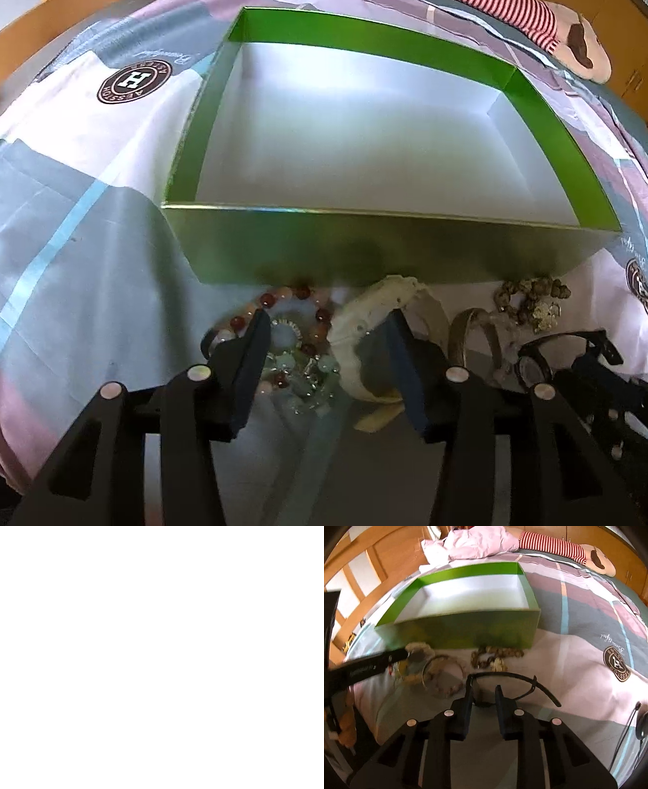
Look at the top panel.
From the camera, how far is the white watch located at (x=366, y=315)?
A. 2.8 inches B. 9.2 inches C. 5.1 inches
C. 5.1 inches
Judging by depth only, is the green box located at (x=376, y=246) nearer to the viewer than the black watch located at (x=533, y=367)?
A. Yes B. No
A. Yes
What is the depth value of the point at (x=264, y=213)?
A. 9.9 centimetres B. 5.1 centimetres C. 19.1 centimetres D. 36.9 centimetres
A. 9.9 centimetres
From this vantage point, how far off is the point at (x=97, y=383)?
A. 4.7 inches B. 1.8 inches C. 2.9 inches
A. 4.7 inches
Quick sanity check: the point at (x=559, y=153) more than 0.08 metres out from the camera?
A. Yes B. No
A. Yes
